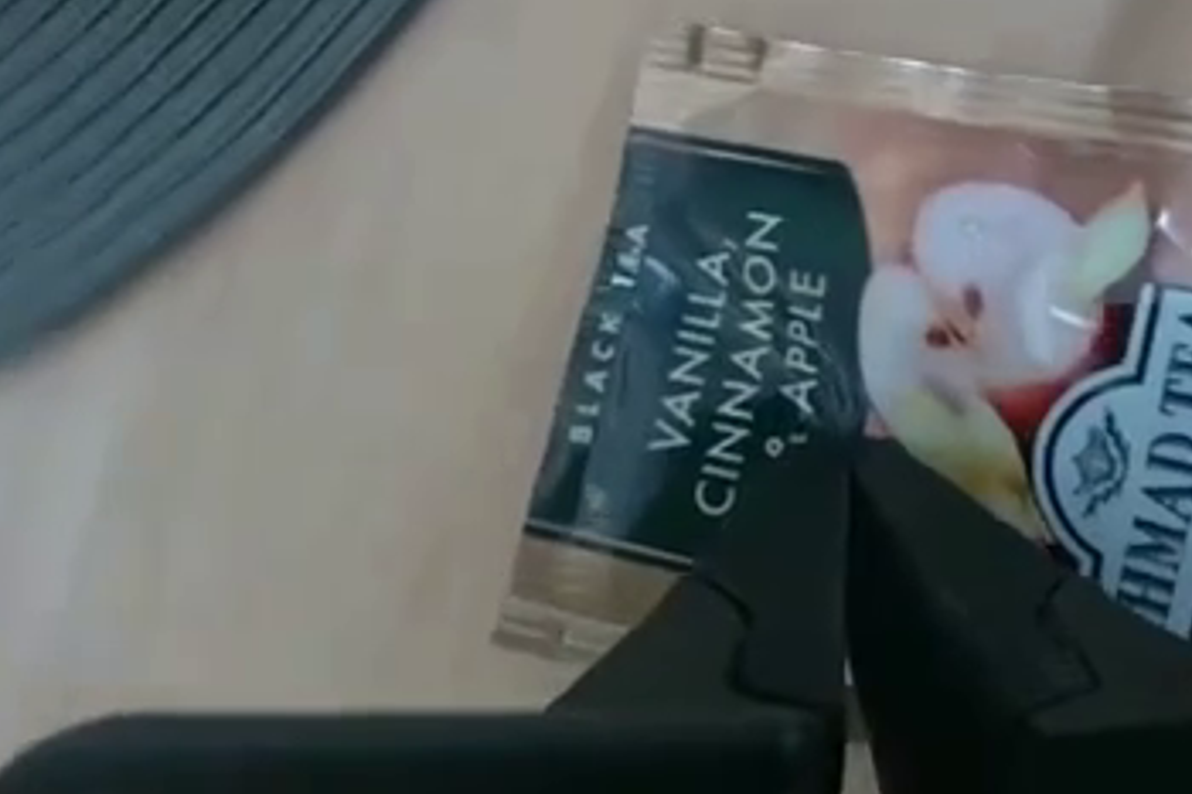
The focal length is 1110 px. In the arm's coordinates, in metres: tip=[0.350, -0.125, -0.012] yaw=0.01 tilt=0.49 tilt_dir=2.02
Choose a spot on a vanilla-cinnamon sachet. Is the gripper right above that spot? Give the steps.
Vanilla-cinnamon sachet: at (996, 379)
Spot straight below the gripper: (833, 466)
Offset right in the image ≈ 0.015 m
Offset up in the image ≈ 0.008 m
Image right, in the arm's axes = (cos(yaw), sin(yaw)) = (cos(0.01), sin(0.01)) = (1.000, 0.010)
Image up, in the arm's axes = (-sin(yaw), cos(yaw)) = (-0.010, 1.000)
Move = offset right × image right + offset up × image up = 0.015 × (1.000, 0.010) + 0.008 × (-0.010, 1.000) = (0.015, 0.008) m
Target = tip + move = (0.350, -0.125) + (0.015, 0.008) = (0.365, -0.117) m
Distance to move = √(0.015² + 0.008²) = 0.017 m
Lined up (within 0.02 m)? 0.017 < 0.02, so yes
